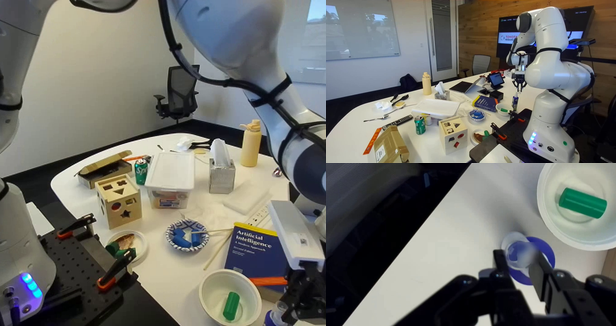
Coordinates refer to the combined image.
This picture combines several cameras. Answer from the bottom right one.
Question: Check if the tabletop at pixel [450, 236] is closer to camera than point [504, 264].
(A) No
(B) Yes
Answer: (A) No

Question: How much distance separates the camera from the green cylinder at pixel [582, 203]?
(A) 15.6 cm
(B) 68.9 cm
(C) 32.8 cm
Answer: (C) 32.8 cm

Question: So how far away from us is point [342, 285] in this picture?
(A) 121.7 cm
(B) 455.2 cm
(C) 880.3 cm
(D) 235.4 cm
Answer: (A) 121.7 cm

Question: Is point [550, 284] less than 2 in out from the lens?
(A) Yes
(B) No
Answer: (B) No

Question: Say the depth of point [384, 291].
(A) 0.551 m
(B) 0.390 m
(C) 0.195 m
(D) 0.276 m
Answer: (B) 0.390 m

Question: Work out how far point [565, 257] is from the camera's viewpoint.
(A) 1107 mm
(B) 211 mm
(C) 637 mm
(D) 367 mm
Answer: (D) 367 mm

